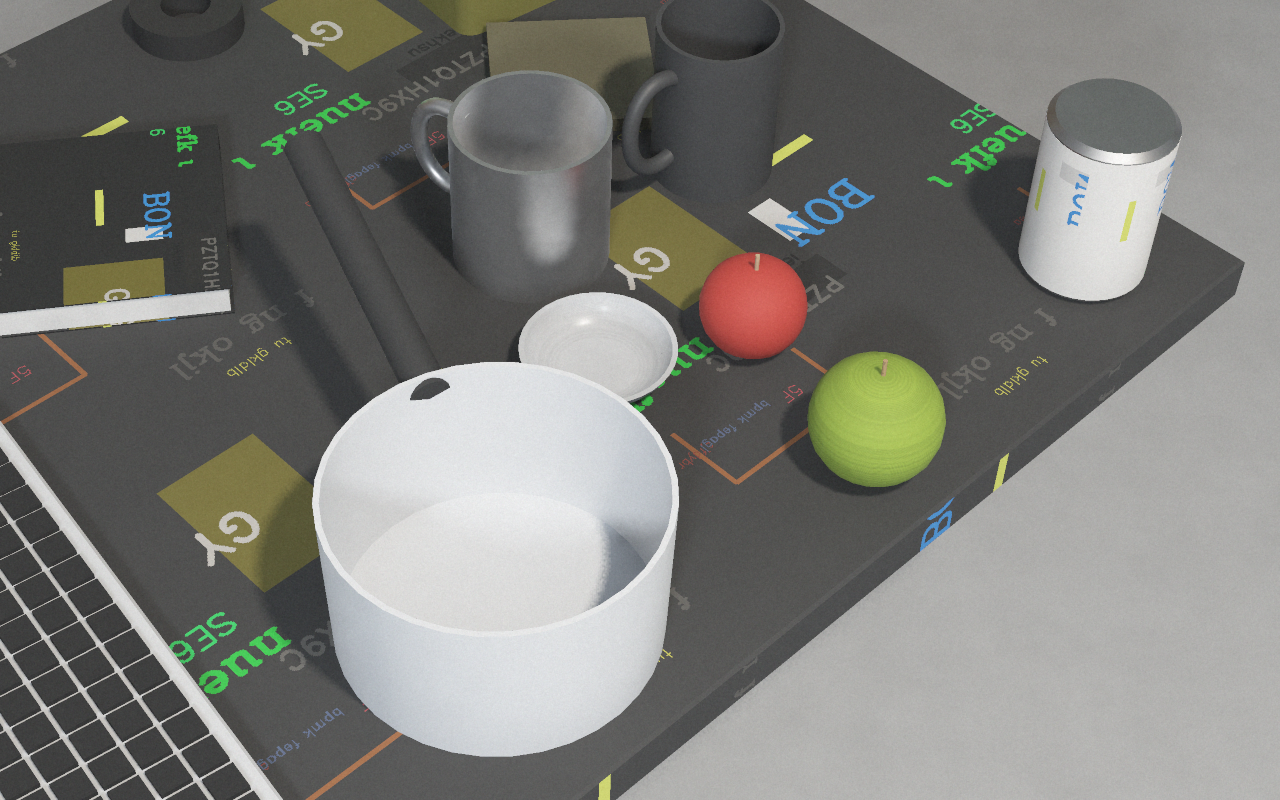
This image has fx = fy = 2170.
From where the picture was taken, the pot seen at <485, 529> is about 43.7 inches away.
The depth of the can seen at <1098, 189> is 46.6 inches.
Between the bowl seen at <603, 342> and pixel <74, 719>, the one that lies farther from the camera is the bowl seen at <603, 342>.
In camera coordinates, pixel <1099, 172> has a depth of 46.3 inches.
